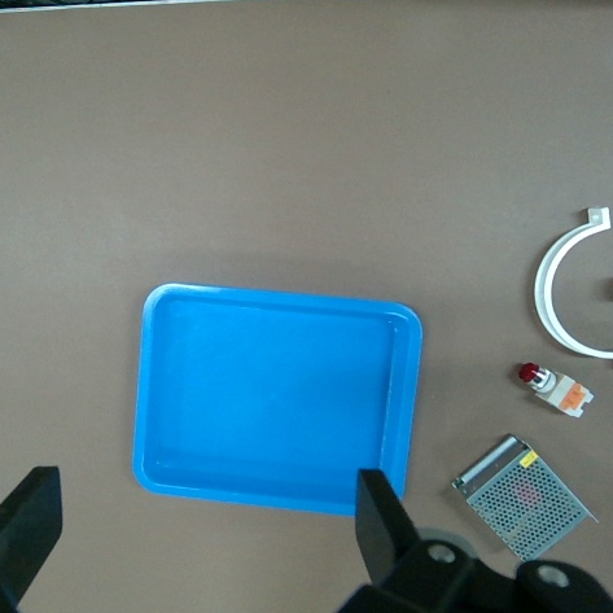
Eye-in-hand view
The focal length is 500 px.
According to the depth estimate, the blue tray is 63 cm from the camera.
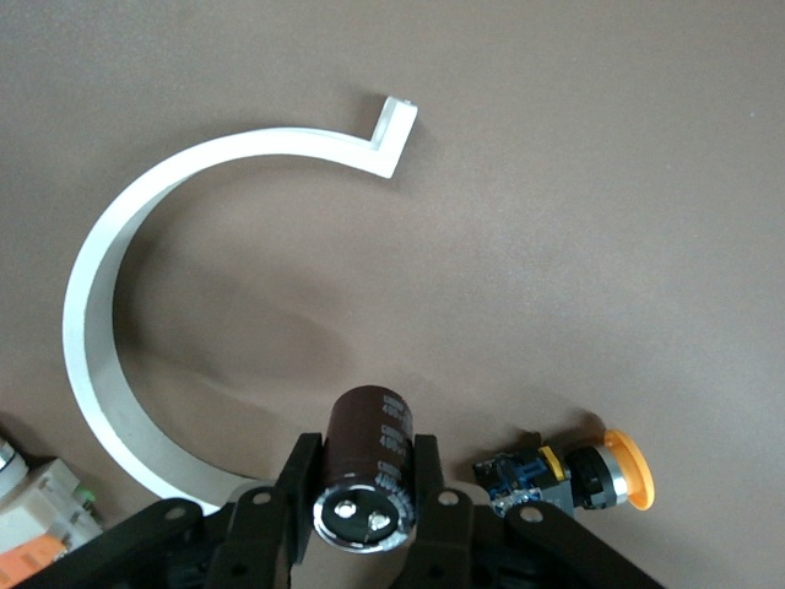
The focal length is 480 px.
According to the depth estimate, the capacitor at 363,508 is 13 cm from the camera.
